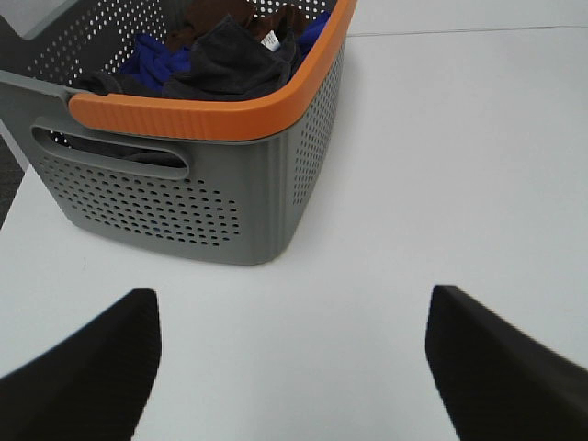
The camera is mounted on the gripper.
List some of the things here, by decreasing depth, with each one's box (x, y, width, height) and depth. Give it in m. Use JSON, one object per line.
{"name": "blue cloth", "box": [119, 34, 71, 58], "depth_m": 0.523}
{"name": "blue cloth", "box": [298, 11, 33, 47], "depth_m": 0.520}
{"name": "black cloth", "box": [162, 16, 139, 85], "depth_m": 0.506}
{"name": "black cloth", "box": [72, 71, 89, 26], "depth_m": 0.451}
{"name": "gray plastic laundry basket", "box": [0, 0, 344, 265], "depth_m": 0.343}
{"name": "black cloth", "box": [68, 136, 118, 32], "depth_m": 0.329}

